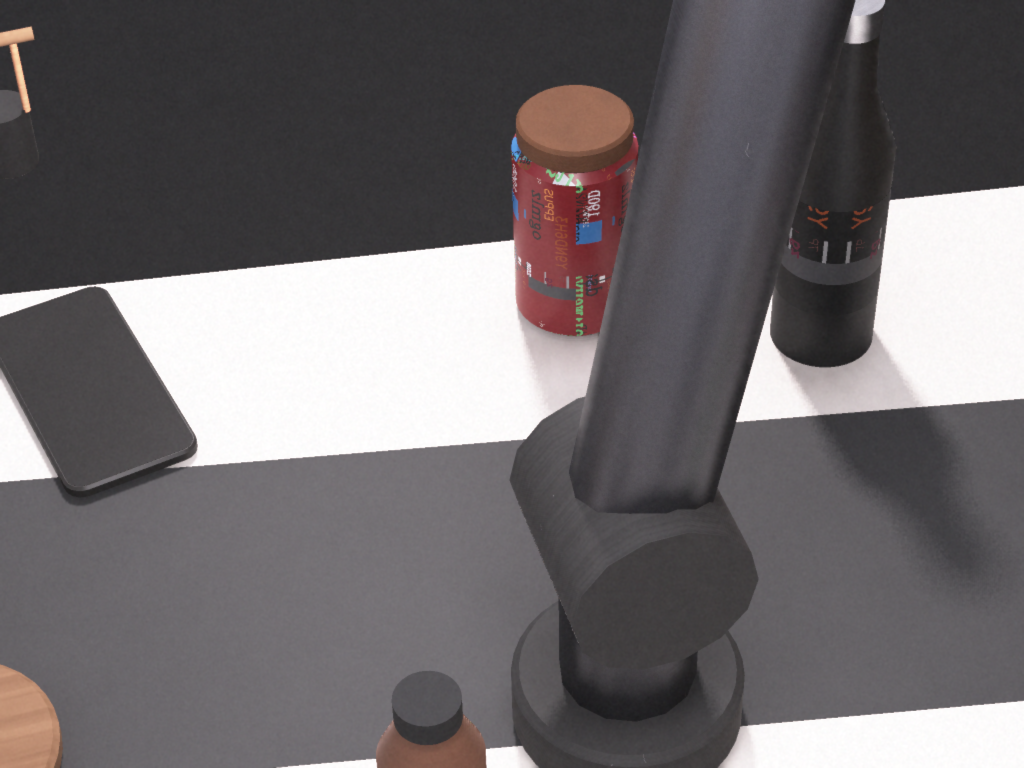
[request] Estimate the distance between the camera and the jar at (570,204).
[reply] The estimated depth of the jar at (570,204) from the camera is 47.7 inches.
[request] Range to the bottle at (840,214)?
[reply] The bottle at (840,214) appears at a camera distance of 46.6 inches.
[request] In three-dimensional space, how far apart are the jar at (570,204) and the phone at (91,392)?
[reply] The distance of the jar at (570,204) from the phone at (91,392) is about 11.6 inches.
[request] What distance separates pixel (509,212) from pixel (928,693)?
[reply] The direct distance between pixel (509,212) and pixel (928,693) works out to 65.5 inches.
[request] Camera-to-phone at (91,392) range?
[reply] The distance between the lens and the phone at (91,392) is 49.1 inches.
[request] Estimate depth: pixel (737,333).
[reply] Pixel (737,333) lies at roughly 34.7 inches from the camera.
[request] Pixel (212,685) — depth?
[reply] The scene depth at pixel (212,685) is 43.4 inches.
